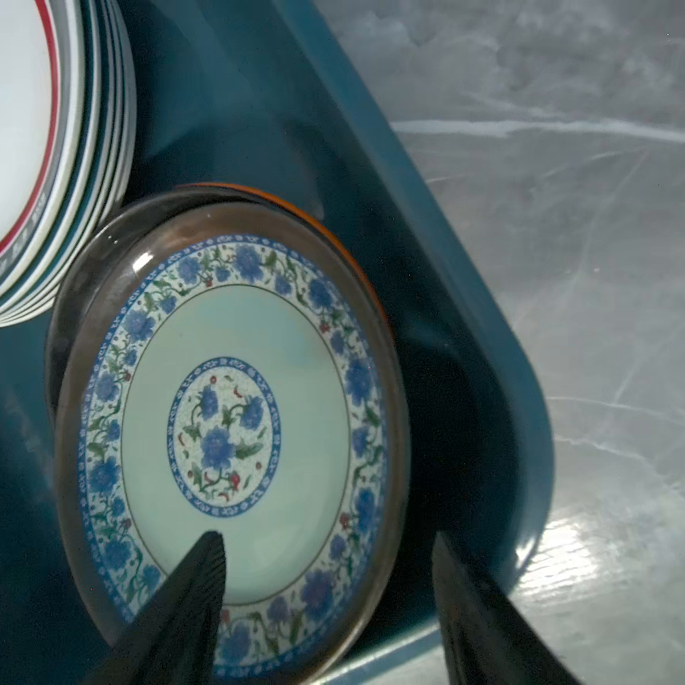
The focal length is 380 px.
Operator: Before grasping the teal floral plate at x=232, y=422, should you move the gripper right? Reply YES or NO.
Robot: NO.
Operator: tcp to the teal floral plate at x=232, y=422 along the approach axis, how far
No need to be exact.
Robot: The gripper's remaining advance to be level with the teal floral plate at x=232, y=422 is 0.05 metres.
